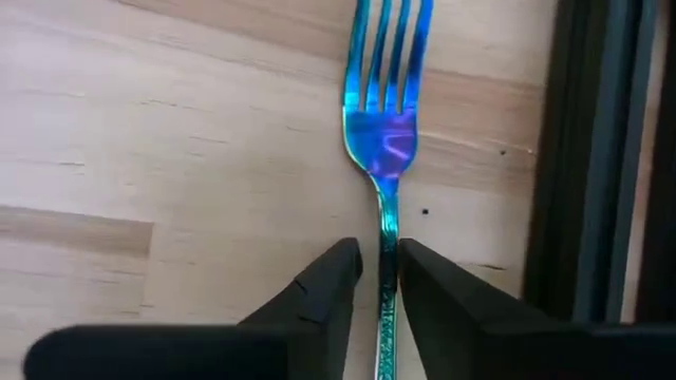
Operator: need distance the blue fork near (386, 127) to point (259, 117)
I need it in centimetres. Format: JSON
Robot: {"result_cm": 3.4}
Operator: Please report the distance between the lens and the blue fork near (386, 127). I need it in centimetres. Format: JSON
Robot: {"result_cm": 9.4}
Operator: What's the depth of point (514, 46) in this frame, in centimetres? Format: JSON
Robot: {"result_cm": 10.1}
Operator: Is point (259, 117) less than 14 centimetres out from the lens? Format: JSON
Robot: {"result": true}
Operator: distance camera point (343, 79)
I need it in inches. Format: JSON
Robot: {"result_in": 3.5}
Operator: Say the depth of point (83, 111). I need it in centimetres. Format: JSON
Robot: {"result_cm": 7.5}
